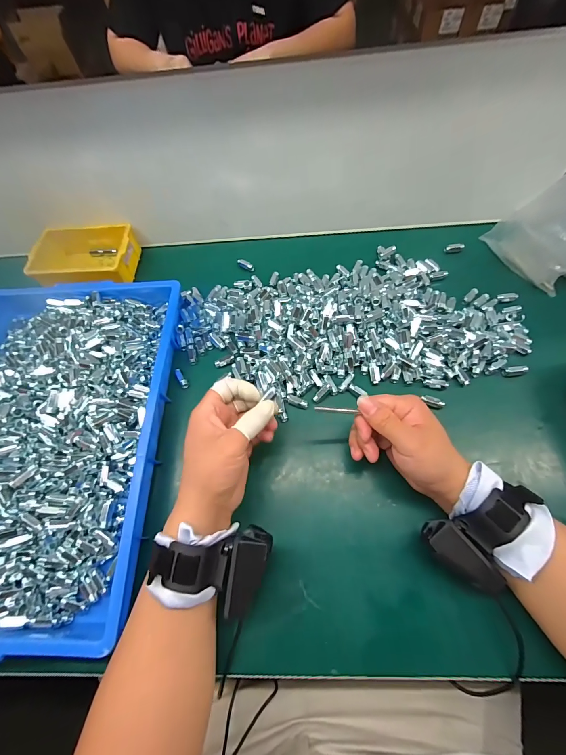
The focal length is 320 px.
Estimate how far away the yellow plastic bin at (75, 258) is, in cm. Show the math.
Edges: (28, 256), (141, 252)
Actual size ≈ 18.2 cm
Size in pixels = sqrt((141 - 28)^2 + (256 - 252)^2) = 113 px
Depth = focal length * actual size / size in pixels = 320 * 18.2 / 113 = 51.5 cm
